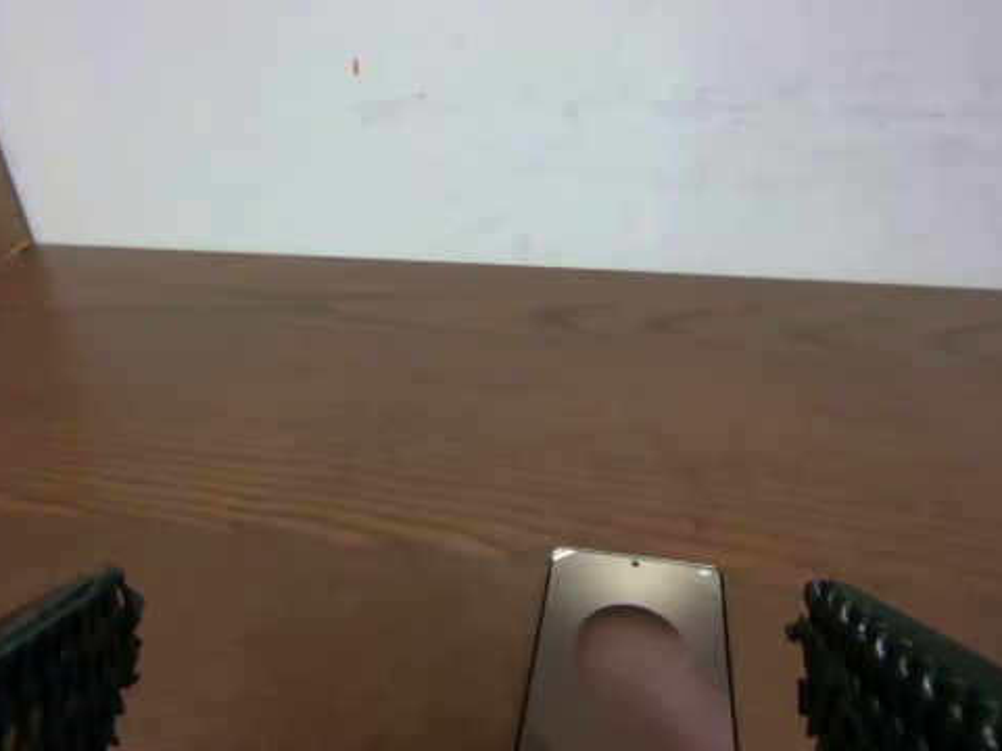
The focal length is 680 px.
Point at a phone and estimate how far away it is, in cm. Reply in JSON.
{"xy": [629, 691], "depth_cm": 25.9}
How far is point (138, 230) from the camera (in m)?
0.657
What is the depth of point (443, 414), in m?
0.422
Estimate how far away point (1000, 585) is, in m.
0.305
